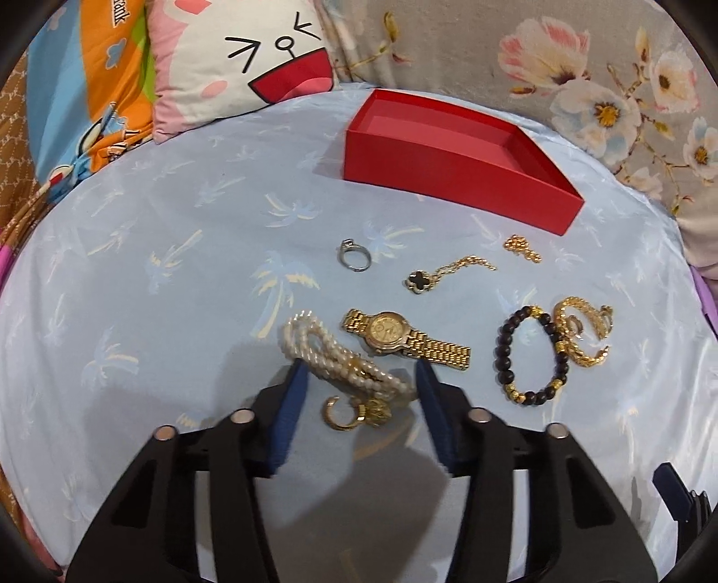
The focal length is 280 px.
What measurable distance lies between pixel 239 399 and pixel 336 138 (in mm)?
306

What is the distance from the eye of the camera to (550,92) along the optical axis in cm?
34.2

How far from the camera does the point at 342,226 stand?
7.68 inches

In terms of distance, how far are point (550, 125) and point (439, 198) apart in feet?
1.514

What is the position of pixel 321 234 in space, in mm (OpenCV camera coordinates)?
(-26, -39, 187)

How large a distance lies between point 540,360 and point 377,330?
0.350 feet

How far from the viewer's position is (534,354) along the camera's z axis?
0.472 ft

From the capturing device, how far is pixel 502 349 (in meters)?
0.140

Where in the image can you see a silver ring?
[355, 258]

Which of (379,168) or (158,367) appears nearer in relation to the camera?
(158,367)

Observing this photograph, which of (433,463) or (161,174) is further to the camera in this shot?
(161,174)

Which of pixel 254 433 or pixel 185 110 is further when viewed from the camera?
pixel 185 110

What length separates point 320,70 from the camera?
38.9cm

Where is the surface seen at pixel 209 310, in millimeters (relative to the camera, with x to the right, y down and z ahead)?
(-85, 11, 141)

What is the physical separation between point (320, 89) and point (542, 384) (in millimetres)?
543

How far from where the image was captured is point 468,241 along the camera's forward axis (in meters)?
0.202

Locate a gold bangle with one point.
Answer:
(584,334)

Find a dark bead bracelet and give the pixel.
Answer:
(532, 354)

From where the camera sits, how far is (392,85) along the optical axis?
474mm

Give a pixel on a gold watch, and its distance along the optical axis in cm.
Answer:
(404, 339), 13.4 cm

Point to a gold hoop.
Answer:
[359,411]

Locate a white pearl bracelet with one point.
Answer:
(334,357)

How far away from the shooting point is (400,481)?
0.099 metres
